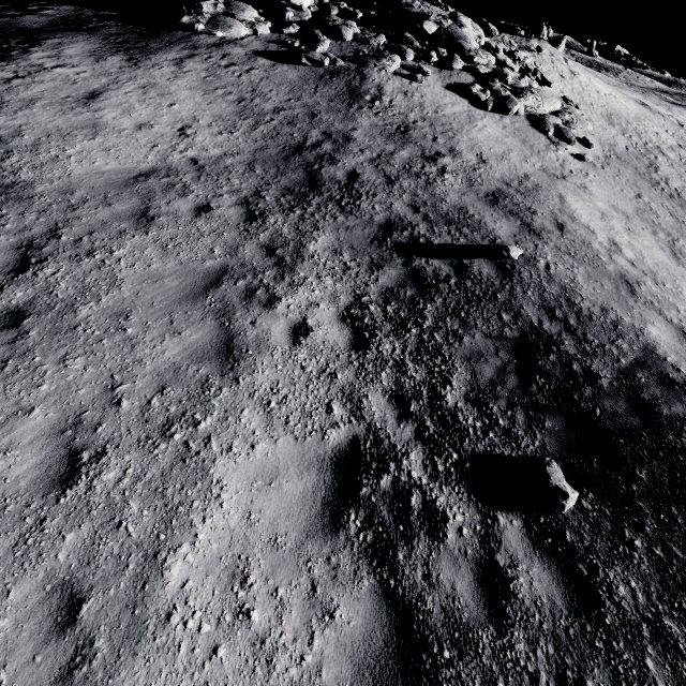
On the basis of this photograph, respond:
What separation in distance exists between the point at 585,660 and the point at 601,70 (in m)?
89.4

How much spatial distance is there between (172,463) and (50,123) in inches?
387

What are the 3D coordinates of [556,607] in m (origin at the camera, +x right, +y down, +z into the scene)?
(2.29, 2.83, 3.67)

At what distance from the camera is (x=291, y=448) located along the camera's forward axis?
4.28 metres

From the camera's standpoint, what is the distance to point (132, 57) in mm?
11375

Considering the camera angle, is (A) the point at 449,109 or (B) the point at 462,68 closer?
(A) the point at 449,109

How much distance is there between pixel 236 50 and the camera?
13.0 metres

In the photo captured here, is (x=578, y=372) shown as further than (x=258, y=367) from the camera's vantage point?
Yes

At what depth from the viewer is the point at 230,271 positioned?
637 centimetres

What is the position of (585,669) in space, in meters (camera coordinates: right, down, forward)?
(2.34, 3.15, 3.31)

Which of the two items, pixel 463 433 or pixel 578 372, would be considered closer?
pixel 463 433

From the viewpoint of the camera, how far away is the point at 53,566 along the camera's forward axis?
3164 mm

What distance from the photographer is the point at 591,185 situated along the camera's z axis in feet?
40.5

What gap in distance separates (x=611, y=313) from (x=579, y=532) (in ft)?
16.1

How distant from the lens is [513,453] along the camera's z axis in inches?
197

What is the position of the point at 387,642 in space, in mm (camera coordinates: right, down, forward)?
(420, 2827, 3236)

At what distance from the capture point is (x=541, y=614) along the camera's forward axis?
11.8ft

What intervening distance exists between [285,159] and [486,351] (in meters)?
7.51

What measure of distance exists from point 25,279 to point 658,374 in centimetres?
1099

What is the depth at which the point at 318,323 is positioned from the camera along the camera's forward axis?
5.82m

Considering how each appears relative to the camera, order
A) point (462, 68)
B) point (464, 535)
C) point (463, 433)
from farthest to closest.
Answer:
1. point (462, 68)
2. point (463, 433)
3. point (464, 535)

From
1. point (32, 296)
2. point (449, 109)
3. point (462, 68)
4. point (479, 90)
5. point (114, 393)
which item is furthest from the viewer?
point (462, 68)

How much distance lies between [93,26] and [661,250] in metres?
21.3
